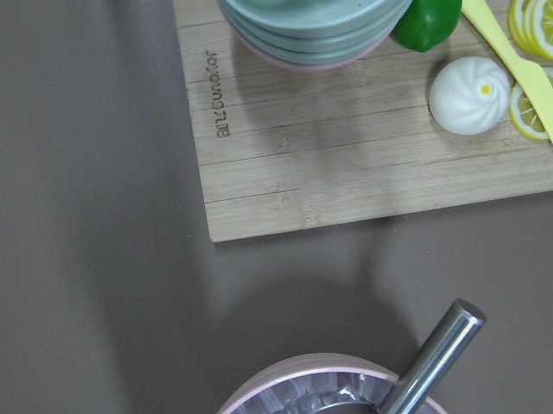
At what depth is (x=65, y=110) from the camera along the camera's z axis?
33.8cm

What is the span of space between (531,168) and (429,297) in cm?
13.9

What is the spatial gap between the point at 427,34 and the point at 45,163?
1.058ft

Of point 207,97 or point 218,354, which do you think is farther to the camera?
point 218,354

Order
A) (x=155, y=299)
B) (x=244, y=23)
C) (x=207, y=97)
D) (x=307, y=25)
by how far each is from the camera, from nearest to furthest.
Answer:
(x=307, y=25) → (x=244, y=23) → (x=207, y=97) → (x=155, y=299)

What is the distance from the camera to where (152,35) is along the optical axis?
0.338 meters

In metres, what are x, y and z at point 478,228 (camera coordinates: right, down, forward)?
(0.176, 0.020, 0.349)

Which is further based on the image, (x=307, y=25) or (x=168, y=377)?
(x=168, y=377)

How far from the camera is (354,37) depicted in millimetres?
229

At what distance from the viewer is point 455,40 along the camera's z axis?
328 mm

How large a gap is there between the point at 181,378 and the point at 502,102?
0.344 meters

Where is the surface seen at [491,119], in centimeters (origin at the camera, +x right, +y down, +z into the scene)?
(16.2, -6.6, 30.3)

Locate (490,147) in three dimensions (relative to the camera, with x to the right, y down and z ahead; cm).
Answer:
(17.7, -4.9, 33.2)

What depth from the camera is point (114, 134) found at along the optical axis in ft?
1.115

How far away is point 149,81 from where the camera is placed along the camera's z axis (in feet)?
1.112

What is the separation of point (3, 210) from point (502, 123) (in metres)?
0.427

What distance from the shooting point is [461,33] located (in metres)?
0.328

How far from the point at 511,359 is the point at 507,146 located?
189 mm

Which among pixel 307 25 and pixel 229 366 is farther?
pixel 229 366

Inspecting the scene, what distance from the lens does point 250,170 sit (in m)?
0.328

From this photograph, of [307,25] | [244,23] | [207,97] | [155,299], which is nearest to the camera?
[307,25]

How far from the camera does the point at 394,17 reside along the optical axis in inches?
9.30

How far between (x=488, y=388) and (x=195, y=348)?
0.262 m
